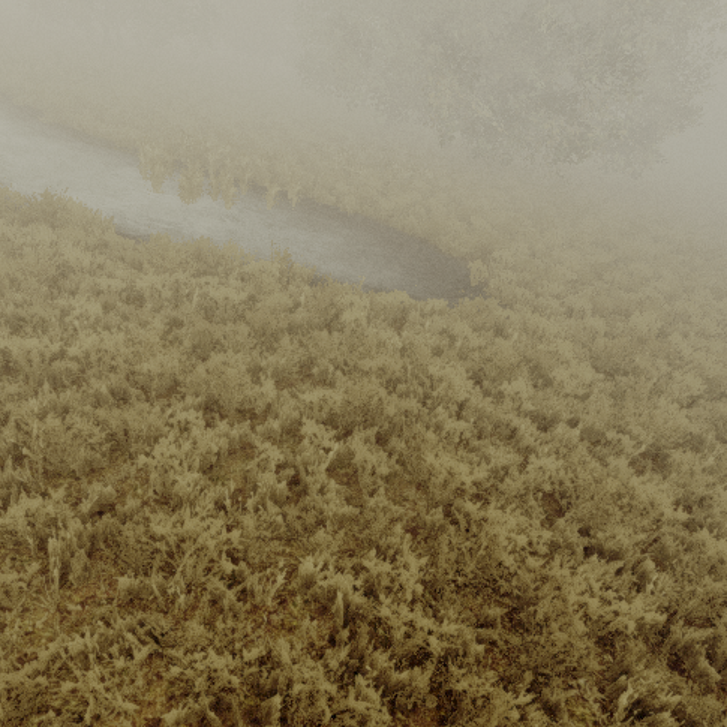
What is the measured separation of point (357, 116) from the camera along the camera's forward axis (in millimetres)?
29213

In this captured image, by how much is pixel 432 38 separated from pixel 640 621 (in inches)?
865

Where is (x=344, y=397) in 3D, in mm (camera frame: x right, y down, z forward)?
(-246, 406, 5726)

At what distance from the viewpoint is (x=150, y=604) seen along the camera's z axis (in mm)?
3670

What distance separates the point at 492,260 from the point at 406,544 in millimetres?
9625

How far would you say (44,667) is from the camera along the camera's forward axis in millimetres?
2857

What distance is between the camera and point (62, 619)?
3.42 metres

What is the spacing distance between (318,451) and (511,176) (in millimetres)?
20965

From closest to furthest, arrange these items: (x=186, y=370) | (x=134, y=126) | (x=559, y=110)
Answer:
(x=186, y=370)
(x=134, y=126)
(x=559, y=110)

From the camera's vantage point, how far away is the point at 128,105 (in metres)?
15.7

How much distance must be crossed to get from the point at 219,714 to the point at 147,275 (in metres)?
5.41

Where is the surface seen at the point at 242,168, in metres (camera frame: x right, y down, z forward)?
(-3.21, -5.12, 12.30)

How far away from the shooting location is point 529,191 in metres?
19.9

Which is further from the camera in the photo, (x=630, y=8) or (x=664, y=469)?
(x=630, y=8)

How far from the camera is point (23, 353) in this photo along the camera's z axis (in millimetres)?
4913

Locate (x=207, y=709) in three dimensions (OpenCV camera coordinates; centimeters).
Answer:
(-99, 218, 303)

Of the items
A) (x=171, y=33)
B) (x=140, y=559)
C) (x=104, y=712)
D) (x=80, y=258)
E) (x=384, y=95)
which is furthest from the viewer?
(x=171, y=33)

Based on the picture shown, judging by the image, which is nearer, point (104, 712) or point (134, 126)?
point (104, 712)

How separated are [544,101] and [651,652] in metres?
21.2

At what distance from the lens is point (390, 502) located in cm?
486

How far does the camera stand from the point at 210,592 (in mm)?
3795

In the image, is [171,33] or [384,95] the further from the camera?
[171,33]
